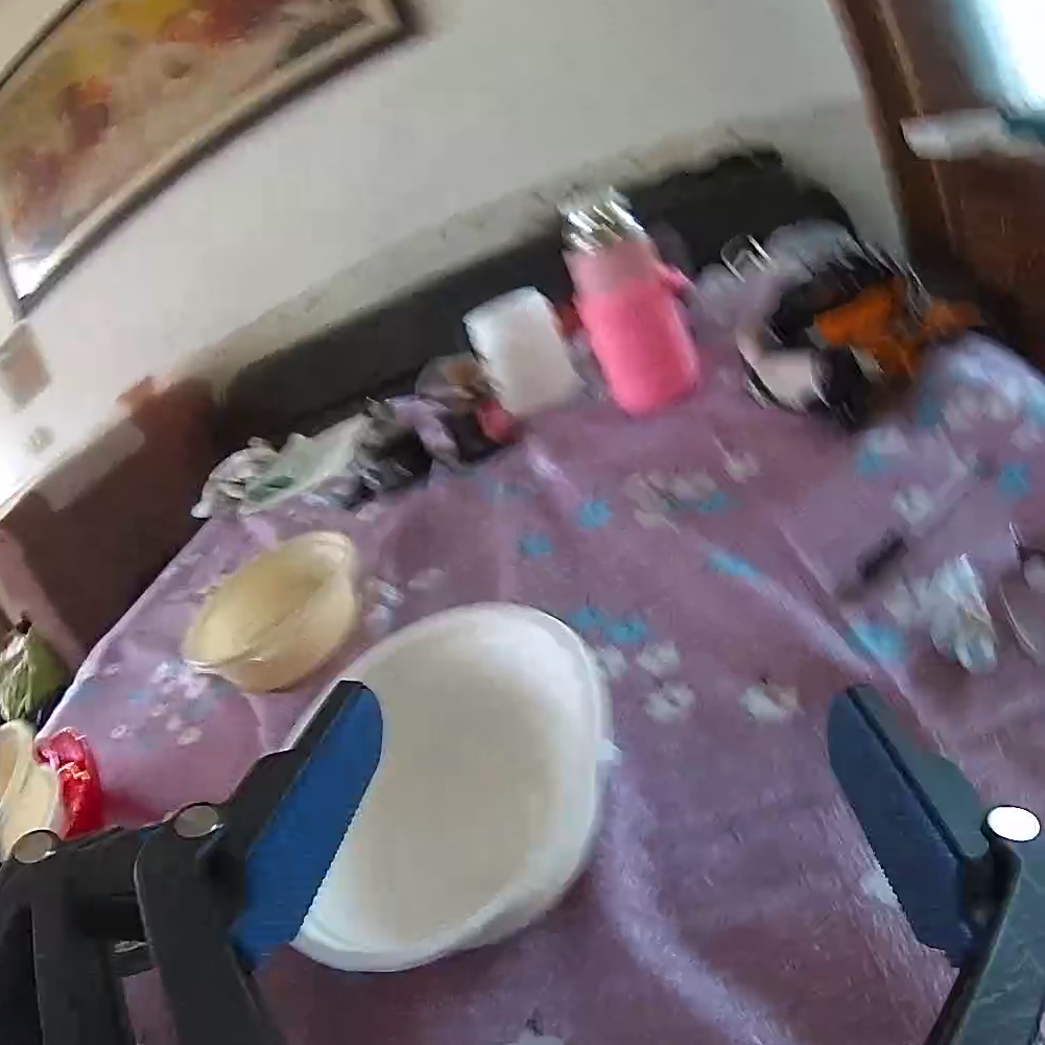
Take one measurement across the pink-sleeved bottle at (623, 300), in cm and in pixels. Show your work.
Real span ≈ 9.3 cm
Endpoints: (580, 315), (685, 280)
Apparent span = √((685 - 580)² + (315 - 280)²) = 111 px
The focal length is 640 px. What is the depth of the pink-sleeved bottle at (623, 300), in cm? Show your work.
Depth = focal length × real span / apparent span = 640 × 9.3 / 111 = 53.6 cm
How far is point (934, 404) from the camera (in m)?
0.385
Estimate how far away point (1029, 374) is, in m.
0.369
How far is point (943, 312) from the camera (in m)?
0.436
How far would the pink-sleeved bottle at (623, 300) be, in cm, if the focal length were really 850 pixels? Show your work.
Depth = focal length × real span / apparent span = 850 × 9.3 / 111 = 71.2 cm
